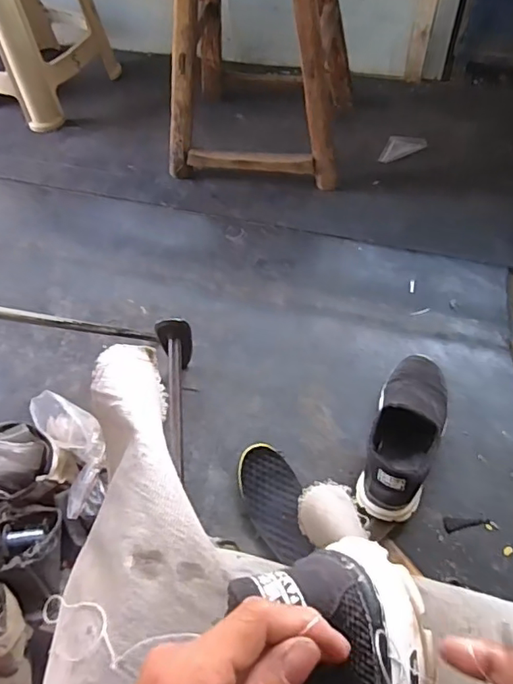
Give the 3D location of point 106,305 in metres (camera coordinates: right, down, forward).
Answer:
(-0.274, -0.069, 0.956)

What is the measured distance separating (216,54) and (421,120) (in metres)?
0.479

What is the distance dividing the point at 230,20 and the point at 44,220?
0.674 meters

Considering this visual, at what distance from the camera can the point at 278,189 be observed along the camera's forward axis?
1092 mm

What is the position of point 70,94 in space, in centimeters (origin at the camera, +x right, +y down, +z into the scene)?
(-43.2, -57.6, 117.4)

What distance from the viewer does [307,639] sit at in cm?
25.1

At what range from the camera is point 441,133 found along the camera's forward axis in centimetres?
112.5

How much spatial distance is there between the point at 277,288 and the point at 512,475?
47.5 centimetres

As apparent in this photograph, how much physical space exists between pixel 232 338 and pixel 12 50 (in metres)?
0.760

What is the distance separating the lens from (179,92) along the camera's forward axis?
964 millimetres

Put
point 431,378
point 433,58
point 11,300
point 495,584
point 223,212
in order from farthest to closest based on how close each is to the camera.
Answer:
point 433,58
point 223,212
point 11,300
point 431,378
point 495,584

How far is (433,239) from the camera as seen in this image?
100.9 cm

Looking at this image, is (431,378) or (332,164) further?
(332,164)

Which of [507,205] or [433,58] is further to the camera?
[433,58]

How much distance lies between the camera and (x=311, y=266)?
98.0cm

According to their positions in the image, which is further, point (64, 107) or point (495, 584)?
point (64, 107)

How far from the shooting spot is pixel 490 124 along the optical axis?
112.2 centimetres

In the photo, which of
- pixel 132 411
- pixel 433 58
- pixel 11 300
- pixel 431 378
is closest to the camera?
pixel 132 411

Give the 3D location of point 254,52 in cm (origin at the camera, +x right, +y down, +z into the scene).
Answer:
(-0.5, -73.4, 127.7)

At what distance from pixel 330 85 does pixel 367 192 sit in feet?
0.888

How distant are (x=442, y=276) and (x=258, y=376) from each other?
39.5cm

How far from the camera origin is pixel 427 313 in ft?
3.099

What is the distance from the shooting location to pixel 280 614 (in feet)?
0.832
